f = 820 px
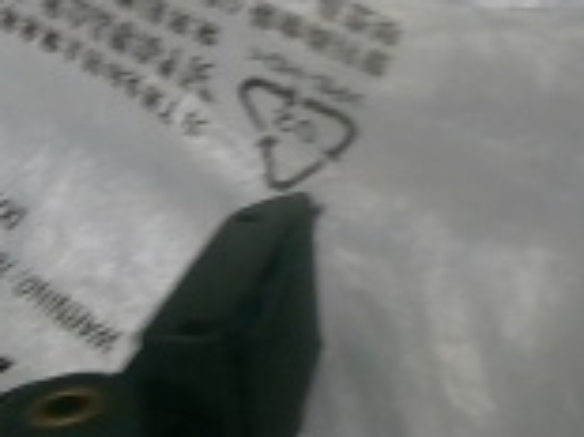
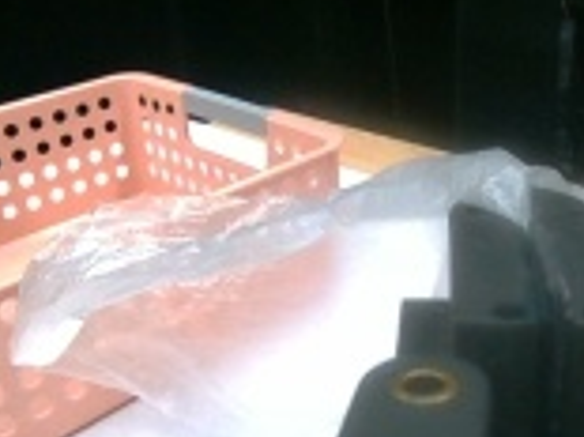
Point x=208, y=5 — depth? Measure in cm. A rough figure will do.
152 centimetres, roughly.

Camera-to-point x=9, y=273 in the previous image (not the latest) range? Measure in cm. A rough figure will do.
About 12 centimetres from the camera.

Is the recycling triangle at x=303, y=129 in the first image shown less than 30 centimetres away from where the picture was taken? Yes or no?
Yes.

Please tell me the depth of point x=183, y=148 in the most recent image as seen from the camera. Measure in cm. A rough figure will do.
I'd estimate 53 centimetres.

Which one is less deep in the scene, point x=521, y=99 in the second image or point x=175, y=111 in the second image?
That would be point x=175, y=111 in the second image.

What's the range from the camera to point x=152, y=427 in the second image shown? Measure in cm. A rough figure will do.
Close to 36 centimetres.

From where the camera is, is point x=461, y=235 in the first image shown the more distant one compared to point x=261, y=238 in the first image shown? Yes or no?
Yes.

